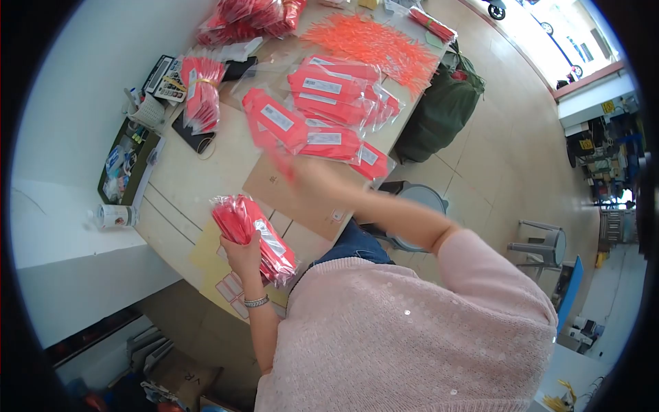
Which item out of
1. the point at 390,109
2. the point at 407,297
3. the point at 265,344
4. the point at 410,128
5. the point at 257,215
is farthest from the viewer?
the point at 410,128

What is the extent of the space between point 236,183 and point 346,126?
1.010 feet

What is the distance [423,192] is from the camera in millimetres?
867

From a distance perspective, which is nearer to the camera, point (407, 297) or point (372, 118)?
point (407, 297)

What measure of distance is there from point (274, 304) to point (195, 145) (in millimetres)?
483

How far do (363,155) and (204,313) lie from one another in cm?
157.7

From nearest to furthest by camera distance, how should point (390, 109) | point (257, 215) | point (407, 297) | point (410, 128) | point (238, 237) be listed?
point (407, 297), point (238, 237), point (257, 215), point (390, 109), point (410, 128)

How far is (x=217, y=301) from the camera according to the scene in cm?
47.4

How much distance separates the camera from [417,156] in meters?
1.202

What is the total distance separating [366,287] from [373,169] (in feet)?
1.100

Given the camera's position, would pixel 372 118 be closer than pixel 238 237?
No

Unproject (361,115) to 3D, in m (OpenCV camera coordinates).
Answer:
(0.071, -0.224, 0.484)

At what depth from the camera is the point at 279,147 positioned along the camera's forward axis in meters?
0.494

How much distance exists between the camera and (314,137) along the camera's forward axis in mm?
496

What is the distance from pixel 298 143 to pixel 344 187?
0.726 ft

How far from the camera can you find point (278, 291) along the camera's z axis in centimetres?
50.2

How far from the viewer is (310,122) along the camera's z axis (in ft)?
1.632

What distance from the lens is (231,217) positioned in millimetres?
413

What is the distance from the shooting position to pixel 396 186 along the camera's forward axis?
2.974 feet

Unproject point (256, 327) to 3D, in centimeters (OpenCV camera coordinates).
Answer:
(-13.9, 22.0, 31.8)

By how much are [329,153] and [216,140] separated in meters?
0.310

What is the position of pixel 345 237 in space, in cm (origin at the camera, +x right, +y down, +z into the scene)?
(3.4, 8.8, 58.4)

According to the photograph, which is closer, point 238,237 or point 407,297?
point 407,297
